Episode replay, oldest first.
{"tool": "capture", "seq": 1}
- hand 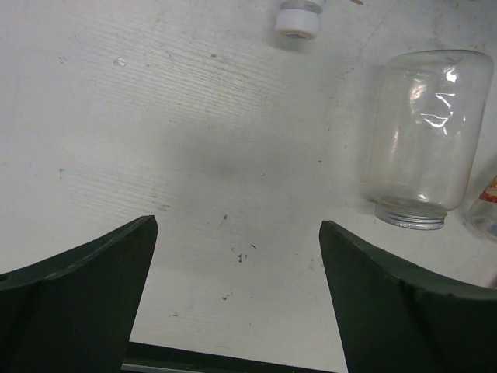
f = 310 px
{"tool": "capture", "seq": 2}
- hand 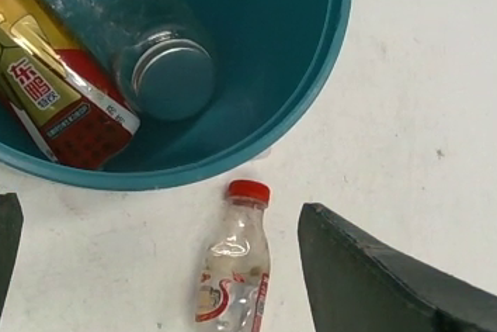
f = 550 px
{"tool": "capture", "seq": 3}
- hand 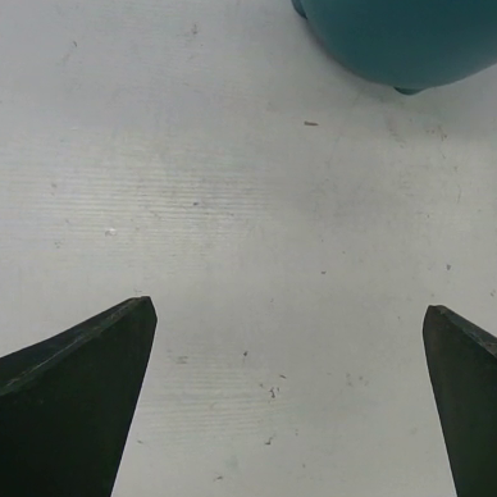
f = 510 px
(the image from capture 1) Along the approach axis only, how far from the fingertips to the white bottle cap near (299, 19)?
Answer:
Around 16.2 centimetres.
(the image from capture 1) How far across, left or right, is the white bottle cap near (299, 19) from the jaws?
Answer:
4.2 centimetres to the right.
